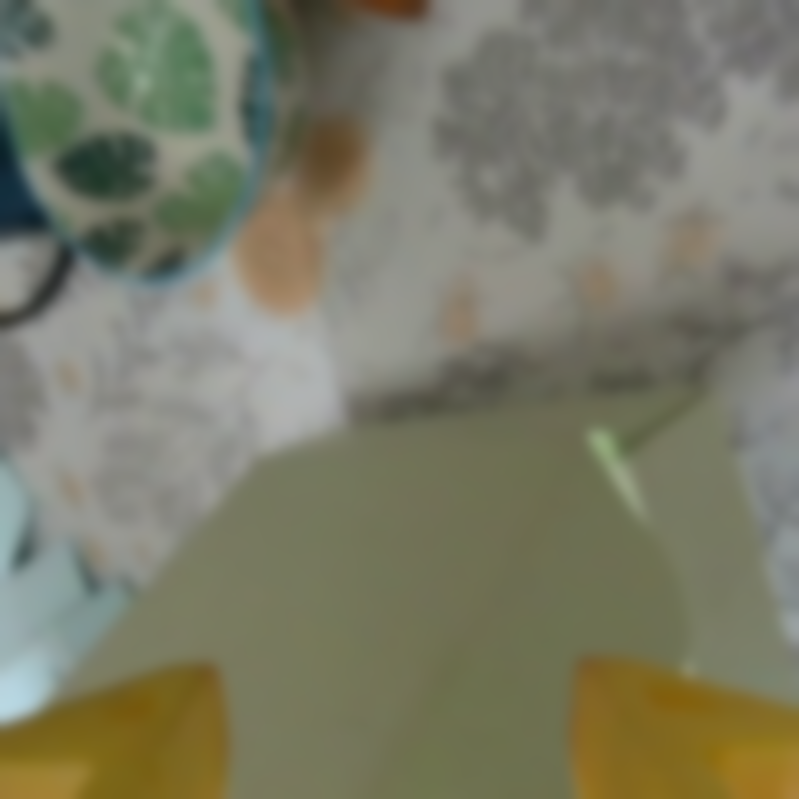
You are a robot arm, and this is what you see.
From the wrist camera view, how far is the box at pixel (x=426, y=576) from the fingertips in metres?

around 0.082 m

